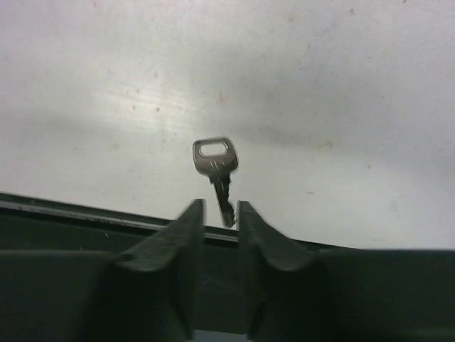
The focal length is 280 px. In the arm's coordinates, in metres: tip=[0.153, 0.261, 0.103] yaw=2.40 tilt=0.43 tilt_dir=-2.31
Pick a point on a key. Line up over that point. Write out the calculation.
Key: pixel (217, 167)
Going straight down, the gripper lands at: (220, 203)
Offset right in the image ≈ -0.001 m
Offset up in the image ≈ 0.023 m
Image right, in the arm's axes = (cos(yaw), sin(yaw)) = (cos(2.40), sin(2.40)) = (-0.737, 0.675)
Image up, in the arm's axes = (-sin(yaw), cos(yaw)) = (-0.675, -0.737)
Move = offset right · image right + offset up · image up = -0.001 · (-0.737, 0.675) + 0.023 · (-0.675, -0.737) = (-0.015, -0.018) m
Target = tip + move = (0.153, 0.261) + (-0.015, -0.018) = (0.138, 0.243) m
Length of the move = √((-0.015)² + (-0.018)²) = 0.023 m
Already lined up (within 0.02 m)? 0.023 ≥ 0.02, so no
